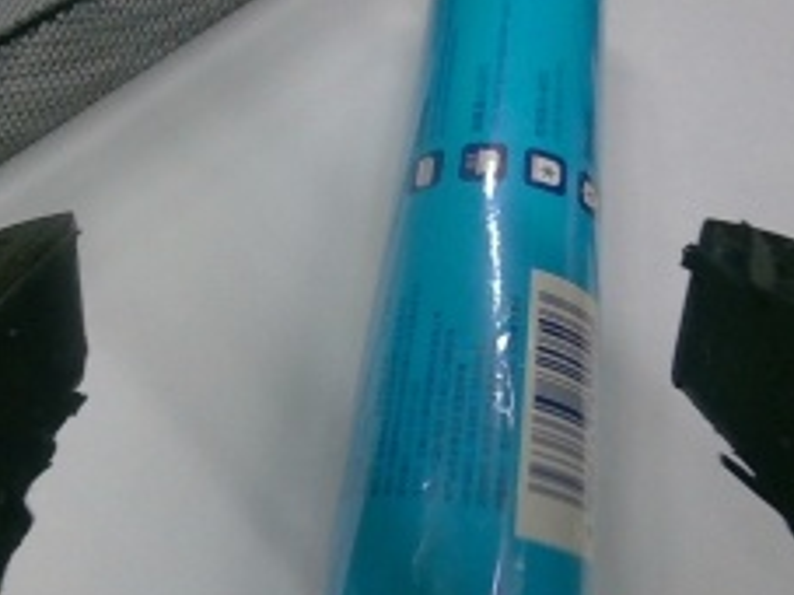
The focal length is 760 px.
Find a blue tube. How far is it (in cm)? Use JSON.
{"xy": [501, 313], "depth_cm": 17.5}
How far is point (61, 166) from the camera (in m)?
0.26
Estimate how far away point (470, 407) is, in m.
0.17
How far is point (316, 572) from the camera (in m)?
0.20
